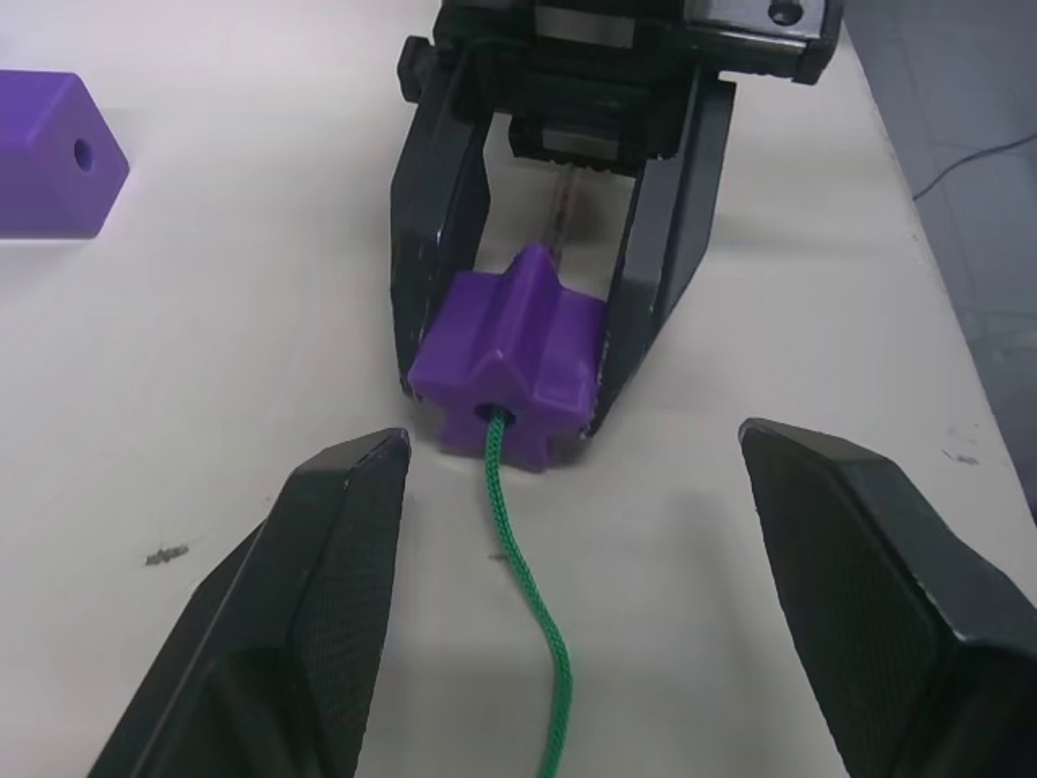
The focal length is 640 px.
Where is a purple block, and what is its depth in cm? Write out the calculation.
Pixel: (62, 162)
Edge pixels: (64, 73), (64, 237)
Size in pixels = 237 - 73 = 164 px
Actual size ≈ 4.0 cm
Distance = focal length · actual size / size in pixels = 640 · 4.0 / 164 = 15.6 cm
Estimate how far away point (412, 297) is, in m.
0.12
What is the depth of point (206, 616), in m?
0.06
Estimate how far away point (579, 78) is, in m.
0.13
